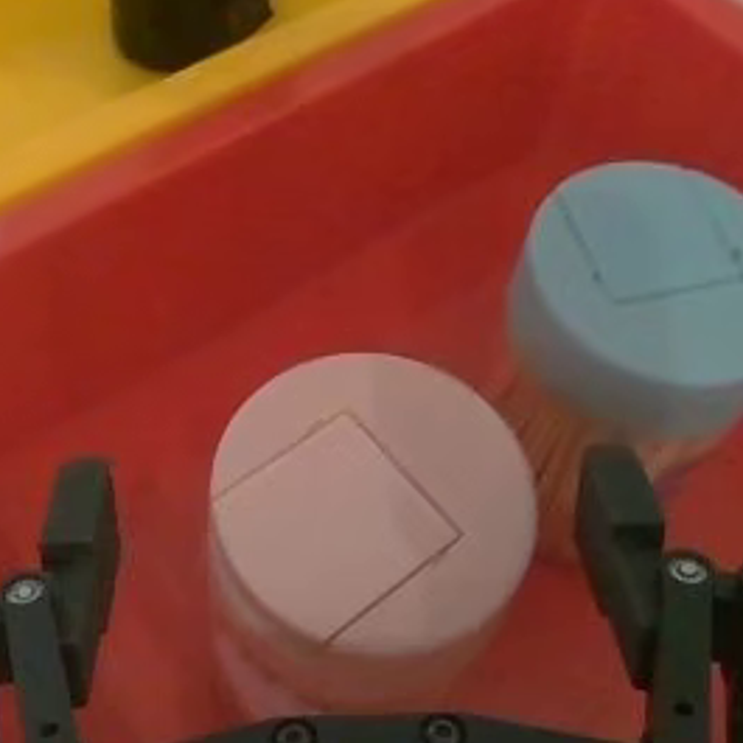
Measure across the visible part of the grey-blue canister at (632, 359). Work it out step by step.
True size: about 5.0 cm
Endpoints: (523, 250), (717, 444)
Size in the image = sqrt((717 - 523)^2 + (444 - 250)^2) = 274 px
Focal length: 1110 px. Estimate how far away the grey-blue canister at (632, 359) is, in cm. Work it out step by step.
Depth = focal length * true size / size in the image = 1110 * 5.0 / 274 = 20.3 cm
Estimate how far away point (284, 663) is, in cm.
16.5
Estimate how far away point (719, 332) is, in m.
0.189
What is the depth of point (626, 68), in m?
0.284
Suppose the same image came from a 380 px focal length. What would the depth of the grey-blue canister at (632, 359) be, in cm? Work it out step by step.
Depth = focal length * true size / size in the image = 380 * 5.0 / 274 = 6.9 cm
